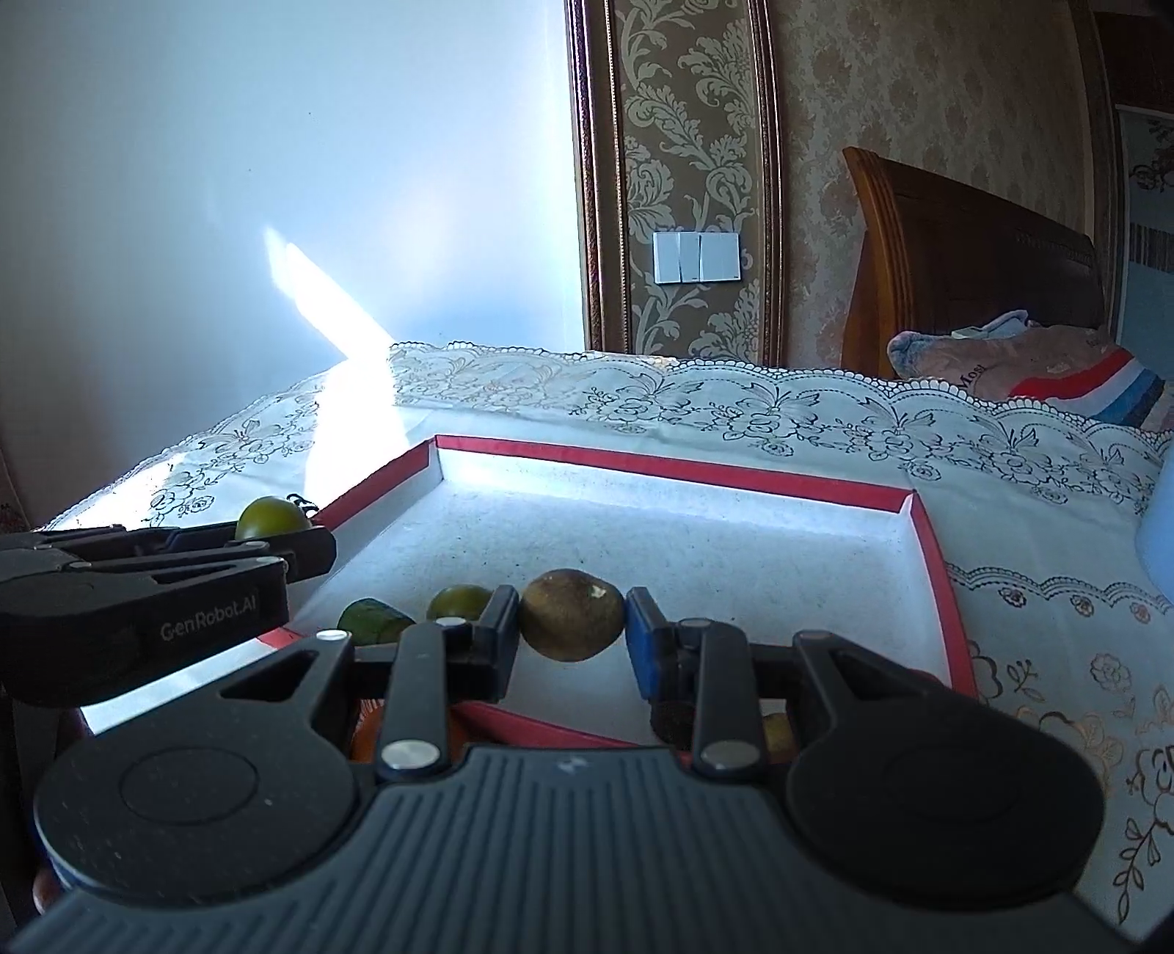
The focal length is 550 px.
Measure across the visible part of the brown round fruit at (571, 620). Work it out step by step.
Actual size: about 2.4 cm
Edge pixels: (571, 569), (571, 661)
Size in pixels = 661 - 569 = 92 px
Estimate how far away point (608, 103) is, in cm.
73.3
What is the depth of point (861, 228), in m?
1.039
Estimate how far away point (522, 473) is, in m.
0.357
